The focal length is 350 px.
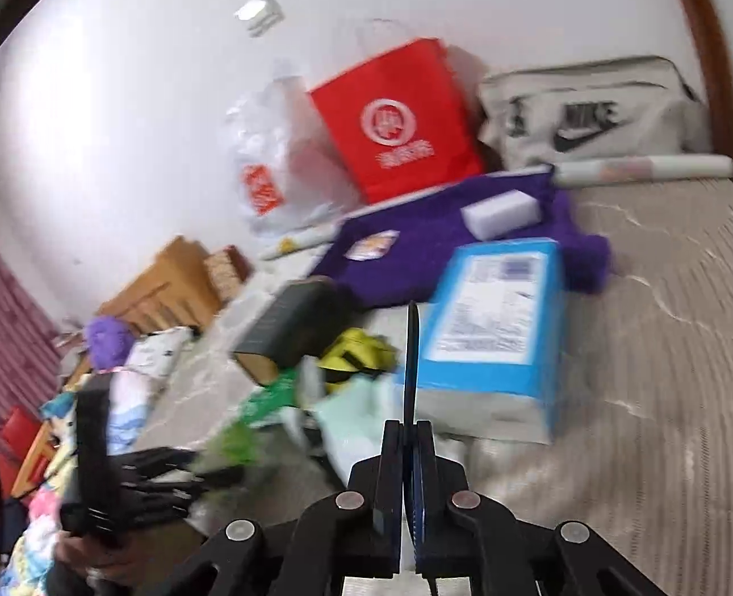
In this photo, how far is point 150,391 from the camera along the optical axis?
1036 mm

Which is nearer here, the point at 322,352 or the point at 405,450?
the point at 405,450

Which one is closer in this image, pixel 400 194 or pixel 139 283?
pixel 400 194

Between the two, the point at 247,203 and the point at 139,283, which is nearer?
the point at 247,203

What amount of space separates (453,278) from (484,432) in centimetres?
12.3

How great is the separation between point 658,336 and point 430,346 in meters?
0.180

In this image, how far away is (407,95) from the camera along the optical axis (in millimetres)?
496

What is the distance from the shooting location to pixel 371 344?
325 mm

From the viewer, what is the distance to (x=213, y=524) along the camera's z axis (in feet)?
0.847

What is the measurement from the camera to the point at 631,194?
0.350 metres

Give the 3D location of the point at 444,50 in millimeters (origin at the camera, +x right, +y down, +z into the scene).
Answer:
(120, -447, 499)

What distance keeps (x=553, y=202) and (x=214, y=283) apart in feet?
3.474

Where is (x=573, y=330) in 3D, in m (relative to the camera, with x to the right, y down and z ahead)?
(0.165, 0.022, 0.244)

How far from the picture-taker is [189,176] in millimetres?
915

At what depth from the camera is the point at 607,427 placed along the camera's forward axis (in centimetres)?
17.0

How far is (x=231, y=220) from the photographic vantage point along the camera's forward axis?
975 millimetres

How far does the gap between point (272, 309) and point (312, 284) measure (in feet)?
0.175

